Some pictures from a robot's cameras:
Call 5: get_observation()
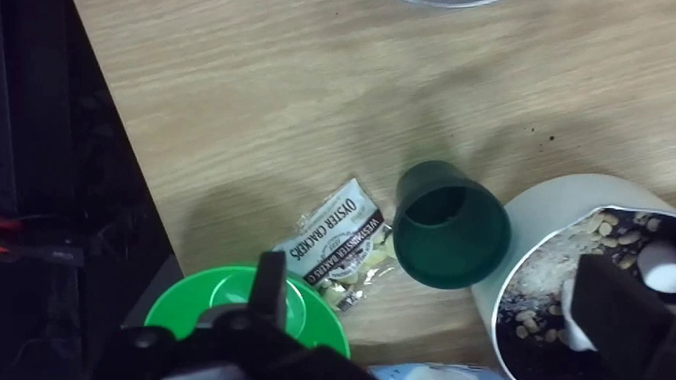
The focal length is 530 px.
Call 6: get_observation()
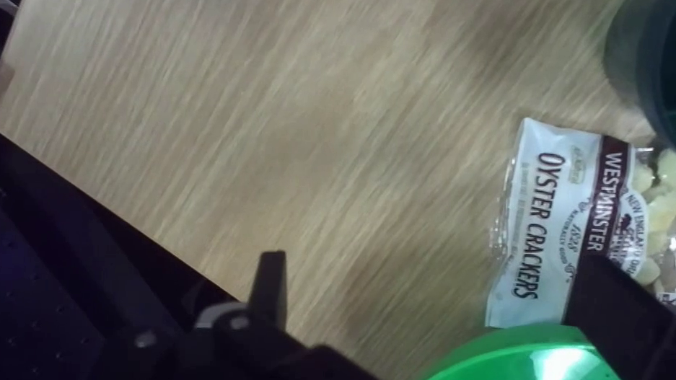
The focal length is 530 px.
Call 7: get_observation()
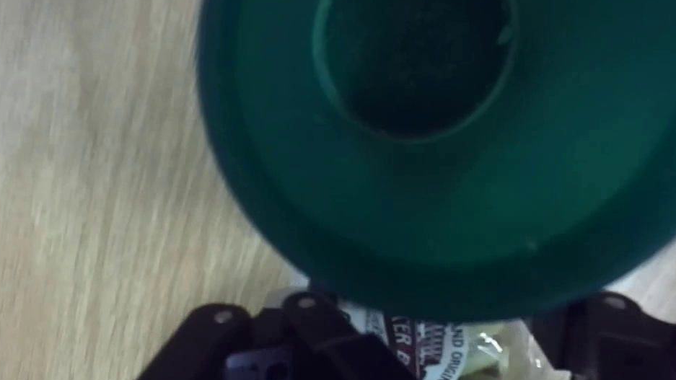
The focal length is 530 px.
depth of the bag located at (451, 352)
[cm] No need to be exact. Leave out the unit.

16

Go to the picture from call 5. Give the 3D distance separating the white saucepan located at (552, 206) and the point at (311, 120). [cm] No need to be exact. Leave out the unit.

18

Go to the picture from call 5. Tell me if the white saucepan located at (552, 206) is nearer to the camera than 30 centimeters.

nope

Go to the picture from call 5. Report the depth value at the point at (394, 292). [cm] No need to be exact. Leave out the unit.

45

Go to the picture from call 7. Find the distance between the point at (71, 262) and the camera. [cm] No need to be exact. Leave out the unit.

17

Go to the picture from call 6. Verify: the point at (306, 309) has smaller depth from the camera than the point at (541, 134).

nope

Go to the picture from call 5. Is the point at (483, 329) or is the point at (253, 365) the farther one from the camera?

point at (483, 329)

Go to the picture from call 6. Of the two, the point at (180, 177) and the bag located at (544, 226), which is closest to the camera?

bag located at (544, 226)

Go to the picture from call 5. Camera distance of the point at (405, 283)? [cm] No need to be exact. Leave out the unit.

45

